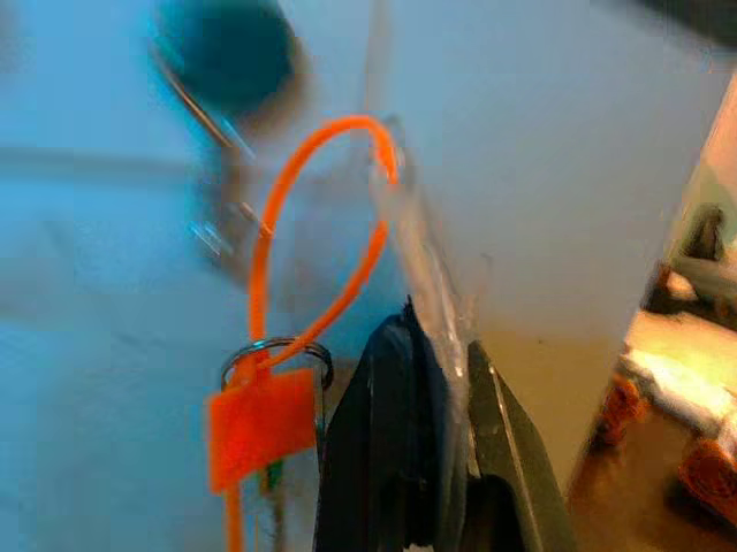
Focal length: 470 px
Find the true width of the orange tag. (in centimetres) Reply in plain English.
Edge to edge, the orange tag spans 1.6 centimetres.
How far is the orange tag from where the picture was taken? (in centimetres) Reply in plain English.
The photo places the orange tag at a depth of 8.8 centimetres.
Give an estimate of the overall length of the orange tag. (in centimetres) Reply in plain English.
At its longest, the orange tag measures roughly 2.2 centimetres.
